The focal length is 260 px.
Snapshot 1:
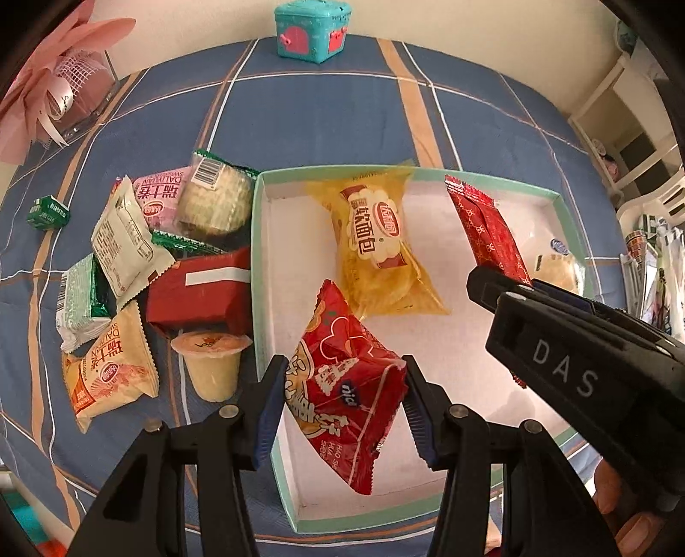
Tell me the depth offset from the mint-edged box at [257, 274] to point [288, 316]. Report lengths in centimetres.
Estimated 2.2 cm.
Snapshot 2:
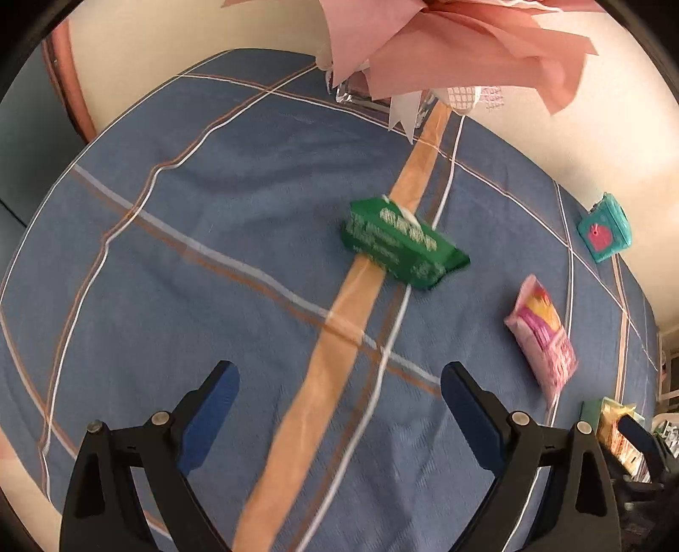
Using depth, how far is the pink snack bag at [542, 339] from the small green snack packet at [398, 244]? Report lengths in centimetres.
It comes to 14.0 cm.
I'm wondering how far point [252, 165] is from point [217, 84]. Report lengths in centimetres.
roughly 20.6 cm
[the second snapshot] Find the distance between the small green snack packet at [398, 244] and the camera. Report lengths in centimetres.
About 15.1 cm.
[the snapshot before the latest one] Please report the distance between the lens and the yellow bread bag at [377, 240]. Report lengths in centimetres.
It's roughly 13.1 cm from the lens.
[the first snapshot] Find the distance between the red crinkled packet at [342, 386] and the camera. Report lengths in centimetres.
The red crinkled packet at [342, 386] sits about 8.6 cm away.
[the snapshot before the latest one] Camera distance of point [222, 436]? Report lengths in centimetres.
6.2 cm.
